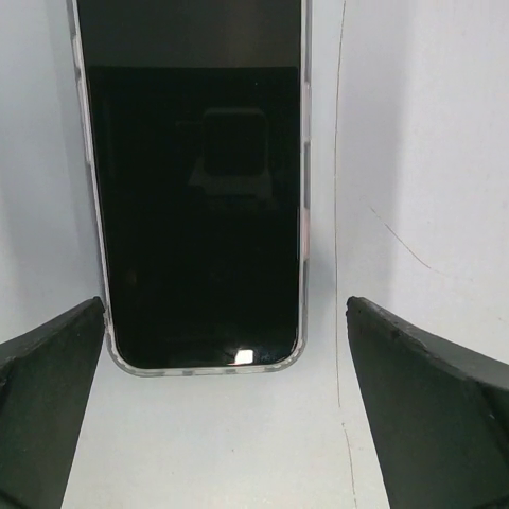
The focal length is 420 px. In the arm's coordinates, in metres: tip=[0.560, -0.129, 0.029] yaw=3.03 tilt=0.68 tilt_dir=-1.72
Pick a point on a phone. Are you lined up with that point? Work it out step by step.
Phone: at (197, 142)
Where the gripper would land if lowered vertically: (223, 305)
Error right in the picture: about -0.007 m
Error up in the picture: about 0.058 m
Picture right, in the arm's axes = (cos(yaw), sin(yaw)) = (cos(3.03), sin(3.03)) = (-0.994, 0.111)
Picture up, in the arm's axes = (-sin(yaw), cos(yaw)) = (-0.111, -0.994)
Move = error right * picture right + error up * picture up = -0.007 * (-0.994, 0.111) + 0.058 * (-0.111, -0.994) = (0.001, -0.058) m
New position = tip + move = (0.560, -0.129) + (0.001, -0.058) = (0.561, -0.187) m
Distance to move = sqrt(0.001^2 + (-0.058)^2) = 0.058 m
Lined up (within 0.02 m)? 0.058 >= 0.02, so no
